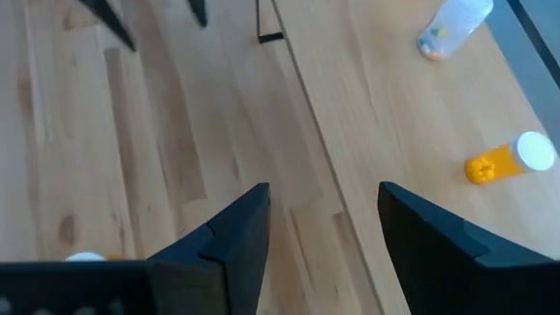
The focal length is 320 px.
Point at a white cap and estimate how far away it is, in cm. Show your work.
Location: (533, 151)
Opposite edges: (512, 151), (554, 151)
Size in the image = 554 - 512 = 42 px
Actual size ≈ 2.7 cm
Distance from the camera = focal length · actual size / size in the image = 320 · 2.7 / 42 = 20.6 cm
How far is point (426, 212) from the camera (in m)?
0.08
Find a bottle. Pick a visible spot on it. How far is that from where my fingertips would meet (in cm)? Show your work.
Where the fingertips would meet: at (328, 195), depth ≈ 10.9 cm
Bottle: at (466, 8), depth ≈ 24.0 cm
Forward = object depth - fingertip depth = 24.0 - 10.9 = 13.1 cm
Right of the fingertips ≈ 11.9 cm
Down from the fingertips ≈ -12.1 cm
Total distance = √(forward² + right² + down²) = √(13.1² + 11.9² + (-12.1)²) = 21.4 cm
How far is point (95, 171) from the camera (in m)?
0.36
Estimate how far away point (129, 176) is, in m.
0.37
